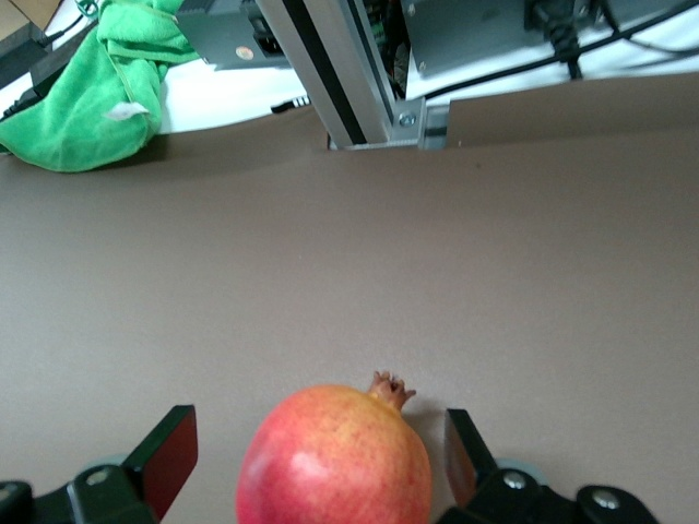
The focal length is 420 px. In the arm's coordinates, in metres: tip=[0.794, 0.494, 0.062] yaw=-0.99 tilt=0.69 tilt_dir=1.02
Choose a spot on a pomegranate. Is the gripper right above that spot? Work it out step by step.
Pomegranate: pixel (333, 457)
Spot straight below the gripper: (324, 417)
Offset right in the image ≈ 0.008 m
Offset up in the image ≈ -0.016 m
Image right, in the arm's axes = (cos(yaw), sin(yaw)) = (cos(-0.99), sin(-0.99)) = (0.549, -0.836)
Image up, in the arm's axes = (-sin(yaw), cos(yaw)) = (0.836, 0.549)
Move = offset right × image right + offset up × image up = 0.008 × (0.549, -0.836) + (-0.016) × (0.836, 0.549) = (-0.009, -0.015) m
Target = tip + move = (0.794, 0.494) + (-0.009, -0.015) = (0.785, 0.479) m
Length of the move = √((-0.009)² + (-0.015)²) = 0.017 m
Lined up (within 0.02 m)? 0.017 < 0.02, so yes
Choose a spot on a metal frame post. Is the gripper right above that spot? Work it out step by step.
Metal frame post: pixel (350, 76)
Spot straight below the gripper: (324, 417)
Offset right in the image ≈ 0.016 m
Offset up in the image ≈ 0.185 m
Image right, in the arm's axes = (cos(yaw), sin(yaw)) = (cos(-0.99), sin(-0.99)) = (0.549, -0.836)
Image up, in the arm's axes = (-sin(yaw), cos(yaw)) = (0.836, 0.549)
Move = offset right × image right + offset up × image up = 0.016 × (0.549, -0.836) + 0.185 × (0.836, 0.549) = (0.163, 0.088) m
Target = tip + move = (0.794, 0.494) + (0.163, 0.088) = (0.957, 0.582) m
Length of the move = √(0.163² + 0.088²) = 0.185 m
Lined up (within 0.02 m)? 0.185 ≥ 0.02, so no
